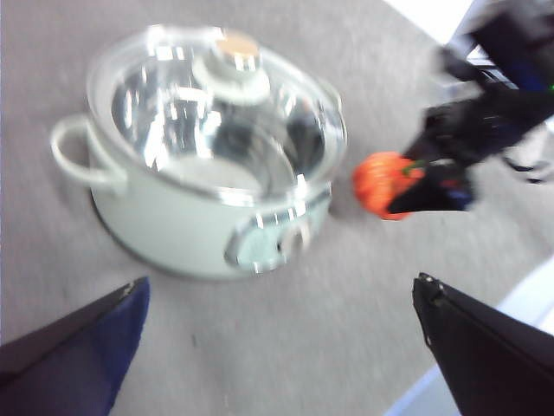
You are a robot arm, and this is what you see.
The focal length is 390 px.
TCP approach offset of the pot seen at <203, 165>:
376 mm
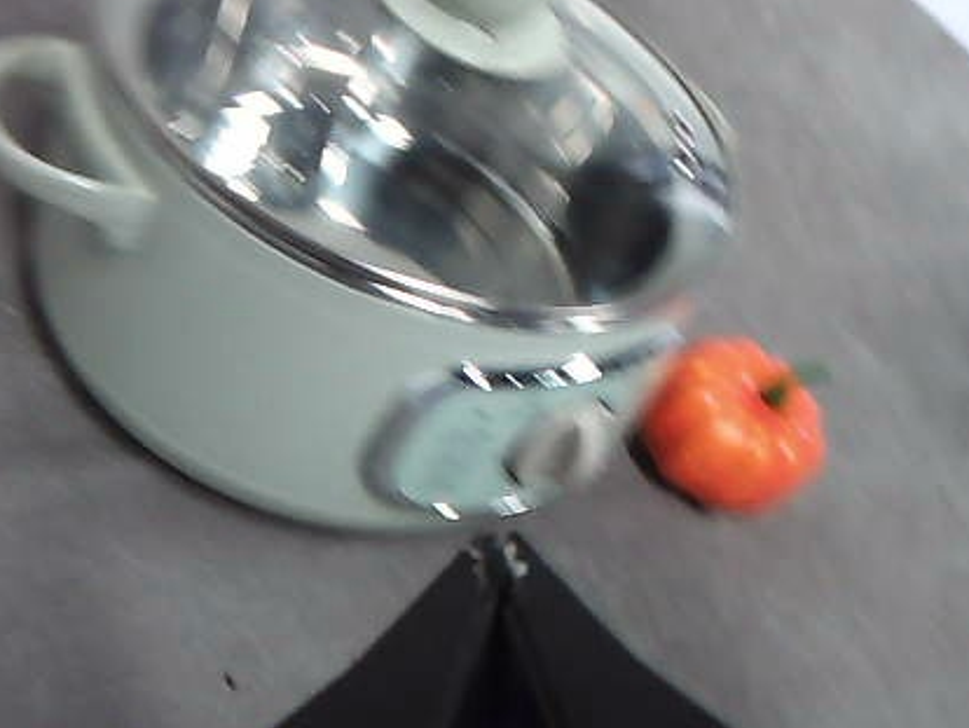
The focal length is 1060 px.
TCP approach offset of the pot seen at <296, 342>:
180 mm
